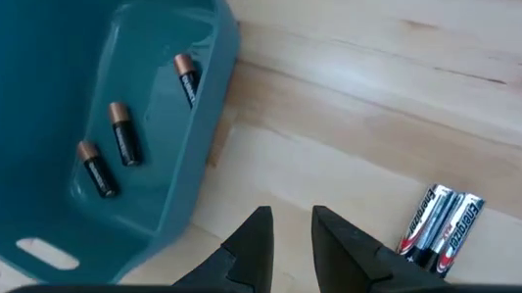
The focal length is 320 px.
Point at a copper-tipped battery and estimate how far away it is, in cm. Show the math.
Position in the image: (95, 165)
Edge pixels: (82, 141), (112, 196)
Apparent span = √((112 - 82)² + (196 - 141)²) = 63 px
Real span ≈ 5.1 cm
Distance from the camera = focal length · real span / apparent span = 320 · 5.1 / 63 = 25.9 cm
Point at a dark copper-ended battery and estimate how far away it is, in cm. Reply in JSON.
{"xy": [184, 66], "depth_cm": 22.4}
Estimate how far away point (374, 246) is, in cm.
7.5
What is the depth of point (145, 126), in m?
0.25
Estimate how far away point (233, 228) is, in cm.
22.6
